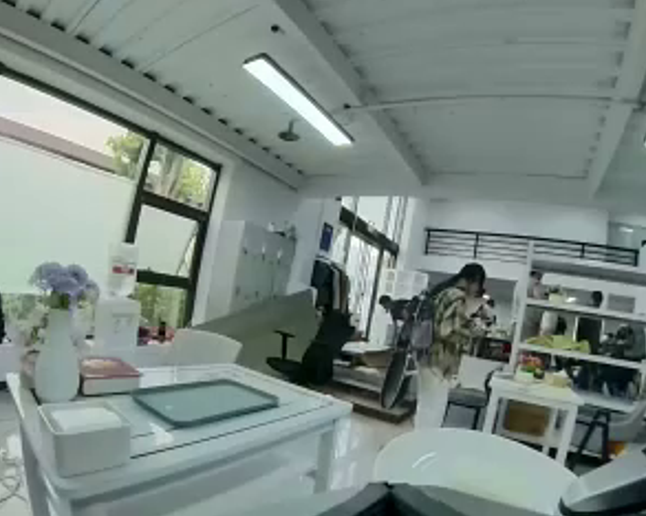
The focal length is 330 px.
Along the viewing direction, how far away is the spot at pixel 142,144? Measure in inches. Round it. Roughly 138 in from the viewpoint.
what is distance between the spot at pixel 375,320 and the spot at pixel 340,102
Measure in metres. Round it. 3.61 m or so.
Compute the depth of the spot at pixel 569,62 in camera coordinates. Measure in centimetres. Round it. Around 175 cm.
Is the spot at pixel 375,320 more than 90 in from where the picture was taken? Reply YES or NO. YES
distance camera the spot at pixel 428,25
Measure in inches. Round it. Roughly 75 in.
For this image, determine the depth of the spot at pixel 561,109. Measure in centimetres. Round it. 220 cm.
